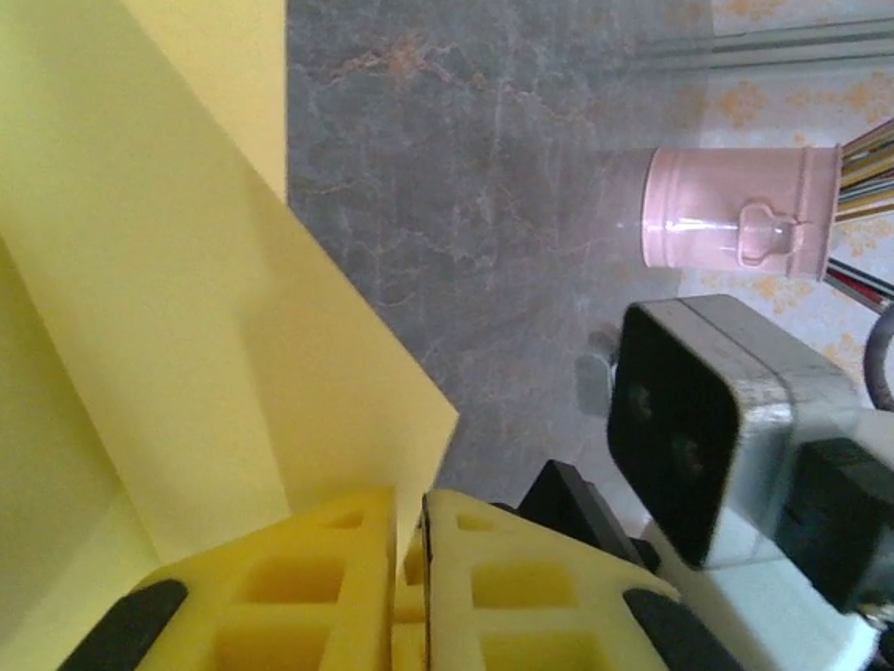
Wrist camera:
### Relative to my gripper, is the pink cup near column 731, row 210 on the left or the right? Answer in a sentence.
In the photo, the pink cup near column 731, row 210 is found to the right of the gripper.

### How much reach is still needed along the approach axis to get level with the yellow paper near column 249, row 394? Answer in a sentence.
Moving straight along its axis, the tool tip reaches the level of the yellow paper near column 249, row 394 after 1.0 cm.

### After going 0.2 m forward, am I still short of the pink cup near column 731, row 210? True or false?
True

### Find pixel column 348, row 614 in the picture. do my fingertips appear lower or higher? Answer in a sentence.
The fingertips are higher in the picture.

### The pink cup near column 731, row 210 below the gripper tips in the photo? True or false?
False.

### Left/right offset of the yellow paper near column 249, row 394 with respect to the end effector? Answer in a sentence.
In the left-right direction, the yellow paper near column 249, row 394 is displaced from the claw by 2.6 cm left.

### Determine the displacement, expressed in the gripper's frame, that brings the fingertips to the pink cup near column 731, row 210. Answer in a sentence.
The fingertips will meet the pink cup near column 731, row 210 after a gripper-frame move of 21.0 cm right, 5.2 cm down and 32.5 cm forward.

